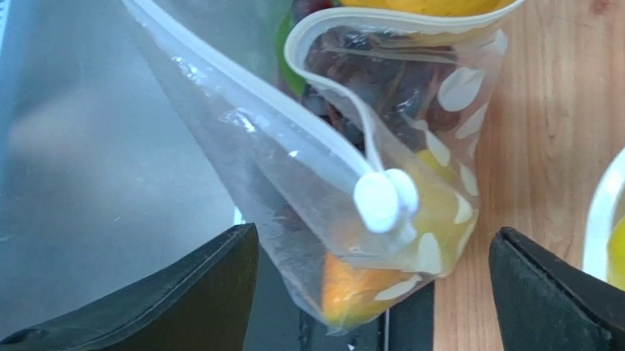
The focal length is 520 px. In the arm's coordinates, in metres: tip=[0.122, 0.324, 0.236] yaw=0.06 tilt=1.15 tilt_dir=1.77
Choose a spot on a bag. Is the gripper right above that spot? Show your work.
Bag: at (341, 153)
Where the gripper would land: (369, 238)
Offset right in the picture ≈ 0.000 m
Offset up in the picture ≈ 0.019 m
Picture right, in the arm's axes = (cos(yaw), sin(yaw)) = (cos(0.06), sin(0.06)) = (0.998, 0.060)
Picture up, in the arm's axes = (-sin(yaw), cos(yaw)) = (-0.060, 0.998)
Move = offset right * picture right + offset up * picture up = 0.000 * (0.998, 0.060) + 0.019 * (-0.060, 0.998) = (-0.001, 0.019) m
Goal = tip + move = (0.122, 0.324) + (-0.001, 0.019) = (0.121, 0.343) m
Distance to move = sqrt((-0.001)^2 + 0.019^2) = 0.019 m
Lined up (within 0.02 m)? 0.019 < 0.02, so yes
